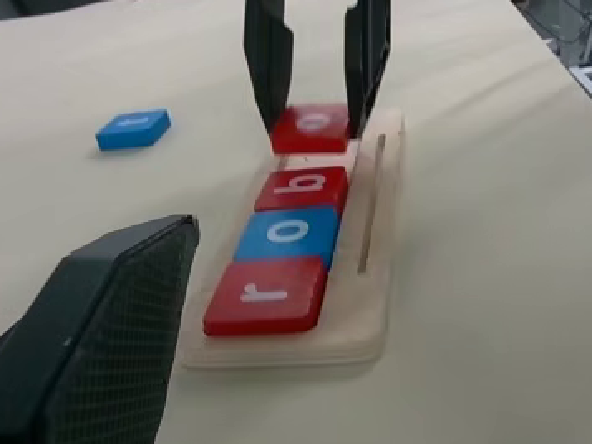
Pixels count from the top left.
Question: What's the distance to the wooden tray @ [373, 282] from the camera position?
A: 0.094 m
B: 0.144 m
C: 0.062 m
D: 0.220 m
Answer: D: 0.220 m

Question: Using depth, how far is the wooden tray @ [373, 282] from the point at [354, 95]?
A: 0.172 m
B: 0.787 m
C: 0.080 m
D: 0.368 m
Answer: C: 0.080 m

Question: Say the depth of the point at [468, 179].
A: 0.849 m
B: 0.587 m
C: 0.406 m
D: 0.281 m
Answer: D: 0.281 m

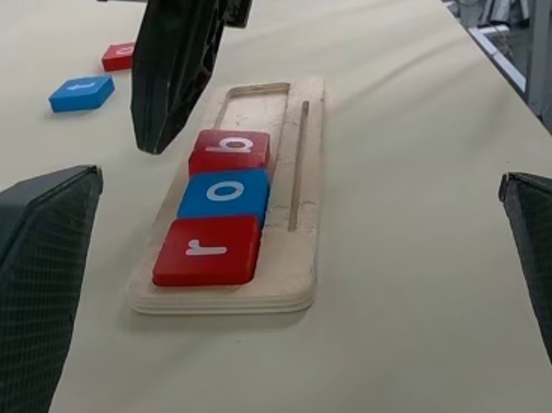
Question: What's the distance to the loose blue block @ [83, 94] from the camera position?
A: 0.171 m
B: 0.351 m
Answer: B: 0.351 m

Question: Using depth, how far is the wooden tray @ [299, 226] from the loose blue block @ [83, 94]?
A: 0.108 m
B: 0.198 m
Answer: B: 0.198 m

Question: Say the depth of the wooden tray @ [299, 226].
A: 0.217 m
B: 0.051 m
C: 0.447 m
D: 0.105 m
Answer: A: 0.217 m

